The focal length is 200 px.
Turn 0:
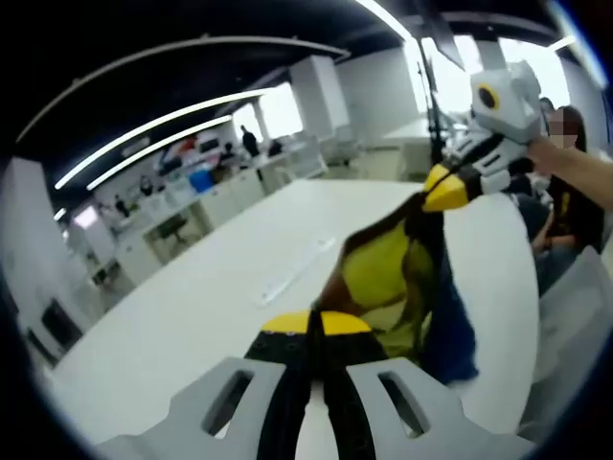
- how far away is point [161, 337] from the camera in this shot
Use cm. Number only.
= 38.0
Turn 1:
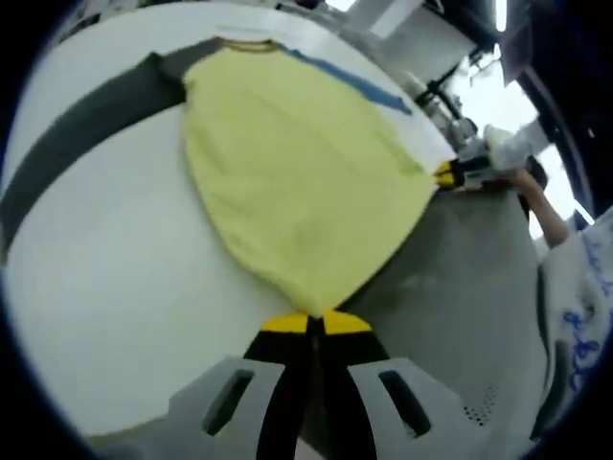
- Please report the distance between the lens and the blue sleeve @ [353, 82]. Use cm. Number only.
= 39.3
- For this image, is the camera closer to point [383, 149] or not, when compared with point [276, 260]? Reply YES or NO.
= NO
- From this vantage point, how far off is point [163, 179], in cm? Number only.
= 11.9
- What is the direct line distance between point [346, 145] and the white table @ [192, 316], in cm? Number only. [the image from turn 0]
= 338.4
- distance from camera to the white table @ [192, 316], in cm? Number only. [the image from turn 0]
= 44.2
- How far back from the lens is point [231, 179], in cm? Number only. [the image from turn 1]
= 13.7
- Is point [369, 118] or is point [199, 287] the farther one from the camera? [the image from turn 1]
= point [369, 118]
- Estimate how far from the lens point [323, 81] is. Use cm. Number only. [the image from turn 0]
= 353.6
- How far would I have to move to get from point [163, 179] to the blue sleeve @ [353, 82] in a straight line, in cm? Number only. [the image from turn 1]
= 45.8
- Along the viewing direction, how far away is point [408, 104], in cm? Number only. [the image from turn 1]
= 59.3
